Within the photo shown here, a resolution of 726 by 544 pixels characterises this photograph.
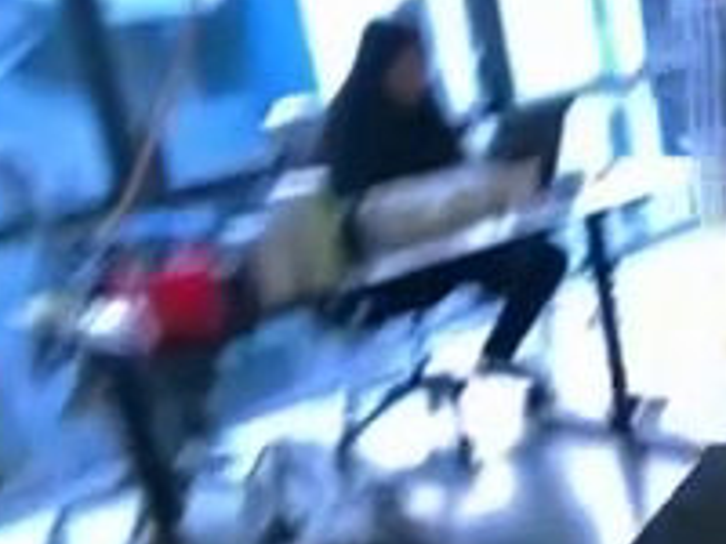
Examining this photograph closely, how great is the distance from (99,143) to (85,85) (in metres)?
0.17

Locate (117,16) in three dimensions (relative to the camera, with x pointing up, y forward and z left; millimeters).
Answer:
(753, 3763, 682)

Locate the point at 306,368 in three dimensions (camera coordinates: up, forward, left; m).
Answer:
(-0.284, 3.621, 0.142)

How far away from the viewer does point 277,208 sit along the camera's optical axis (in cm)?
248.9

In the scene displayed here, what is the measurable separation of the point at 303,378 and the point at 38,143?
999 millimetres

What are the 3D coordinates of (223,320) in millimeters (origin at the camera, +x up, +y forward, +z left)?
(-95, 2409, 249)

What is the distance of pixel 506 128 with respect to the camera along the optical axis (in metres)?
3.34

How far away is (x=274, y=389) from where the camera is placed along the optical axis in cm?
356.9

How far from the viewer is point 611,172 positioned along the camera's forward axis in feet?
10.80

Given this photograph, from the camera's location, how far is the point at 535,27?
4388 millimetres

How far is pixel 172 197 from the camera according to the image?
385.7cm

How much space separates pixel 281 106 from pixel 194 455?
1.21 metres

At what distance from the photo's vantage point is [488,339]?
3766 mm

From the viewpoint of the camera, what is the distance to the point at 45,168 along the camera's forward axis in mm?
3692

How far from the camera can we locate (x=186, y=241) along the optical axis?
2512mm
